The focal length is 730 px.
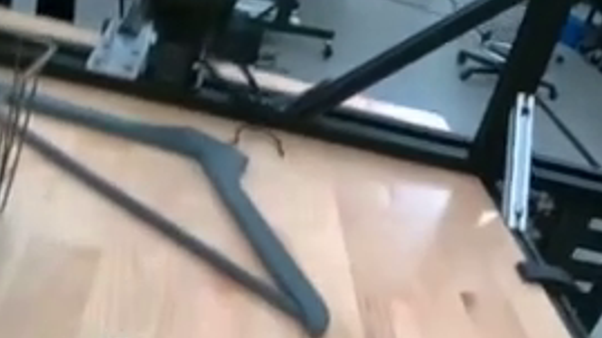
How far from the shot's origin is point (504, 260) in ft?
2.186

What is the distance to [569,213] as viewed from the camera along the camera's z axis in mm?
863

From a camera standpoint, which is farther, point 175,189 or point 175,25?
point 175,25

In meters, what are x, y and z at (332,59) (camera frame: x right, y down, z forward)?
(0.177, -0.595, 4.077)

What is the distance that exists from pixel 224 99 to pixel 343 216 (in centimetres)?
20.7

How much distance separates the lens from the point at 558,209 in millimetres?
862

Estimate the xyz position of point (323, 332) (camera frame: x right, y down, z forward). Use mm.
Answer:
(16, 113, 494)

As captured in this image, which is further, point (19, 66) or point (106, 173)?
point (19, 66)

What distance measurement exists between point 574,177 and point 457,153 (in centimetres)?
15.9

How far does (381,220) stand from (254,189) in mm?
121

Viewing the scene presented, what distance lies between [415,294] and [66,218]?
0.902ft

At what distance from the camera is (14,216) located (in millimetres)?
526

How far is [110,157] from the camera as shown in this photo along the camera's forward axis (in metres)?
0.635

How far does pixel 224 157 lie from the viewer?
0.676 meters

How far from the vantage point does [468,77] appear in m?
4.517

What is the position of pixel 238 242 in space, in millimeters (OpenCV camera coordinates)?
(-49, 59, 572)

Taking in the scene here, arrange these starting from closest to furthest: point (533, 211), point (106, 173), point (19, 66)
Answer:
point (106, 173) → point (19, 66) → point (533, 211)

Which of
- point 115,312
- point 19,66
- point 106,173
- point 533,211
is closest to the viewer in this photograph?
point 115,312

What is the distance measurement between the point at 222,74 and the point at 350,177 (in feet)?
0.612

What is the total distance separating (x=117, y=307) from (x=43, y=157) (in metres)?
0.197

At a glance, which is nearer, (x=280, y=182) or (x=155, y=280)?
(x=155, y=280)

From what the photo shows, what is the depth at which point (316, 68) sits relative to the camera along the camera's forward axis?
3.891 metres

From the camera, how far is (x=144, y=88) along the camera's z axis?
30.28 inches
